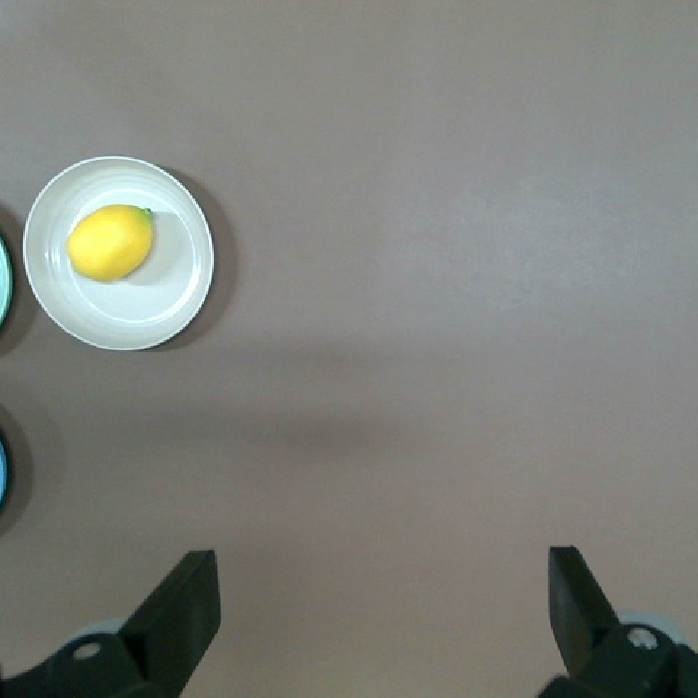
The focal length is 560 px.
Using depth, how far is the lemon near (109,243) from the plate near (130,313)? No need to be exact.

Approx. 8 centimetres

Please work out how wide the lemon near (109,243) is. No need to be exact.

Approx. 8 centimetres

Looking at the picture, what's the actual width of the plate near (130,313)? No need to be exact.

Approx. 19 centimetres

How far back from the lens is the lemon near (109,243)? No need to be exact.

Approx. 55 centimetres

